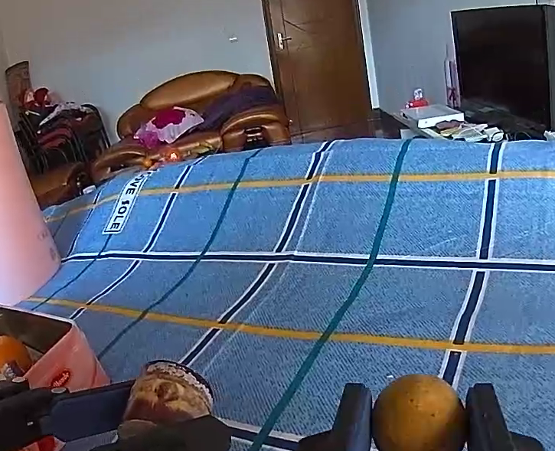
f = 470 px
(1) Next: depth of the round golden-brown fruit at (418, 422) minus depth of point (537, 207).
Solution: -19.2 cm
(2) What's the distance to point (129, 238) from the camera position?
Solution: 48.0 cm
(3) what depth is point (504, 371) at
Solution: 20.1 cm
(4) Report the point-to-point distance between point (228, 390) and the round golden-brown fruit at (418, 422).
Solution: 16.4 cm
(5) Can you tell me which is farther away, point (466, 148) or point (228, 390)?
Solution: Point (466, 148)
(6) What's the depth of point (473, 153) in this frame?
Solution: 34.3 cm
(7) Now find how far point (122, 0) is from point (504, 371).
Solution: 454.9 cm
